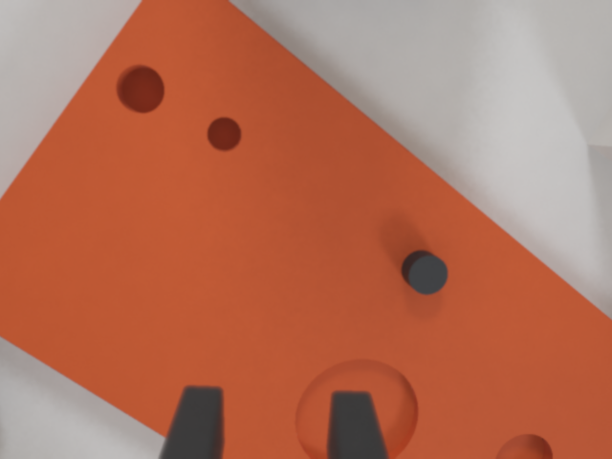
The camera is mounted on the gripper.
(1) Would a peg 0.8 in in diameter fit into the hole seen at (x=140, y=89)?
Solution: no
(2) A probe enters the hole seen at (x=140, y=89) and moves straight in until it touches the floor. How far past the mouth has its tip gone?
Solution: 0.4 in
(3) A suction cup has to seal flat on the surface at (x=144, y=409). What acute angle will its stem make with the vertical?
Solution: 0°
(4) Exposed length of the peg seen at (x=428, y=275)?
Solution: 0.3 in
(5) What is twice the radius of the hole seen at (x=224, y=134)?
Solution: 0.4 in
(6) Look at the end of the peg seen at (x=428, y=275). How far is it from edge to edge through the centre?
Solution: 0.5 in
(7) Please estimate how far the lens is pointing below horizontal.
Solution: 76°
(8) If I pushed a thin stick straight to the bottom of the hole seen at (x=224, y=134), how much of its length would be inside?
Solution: 0.3 in
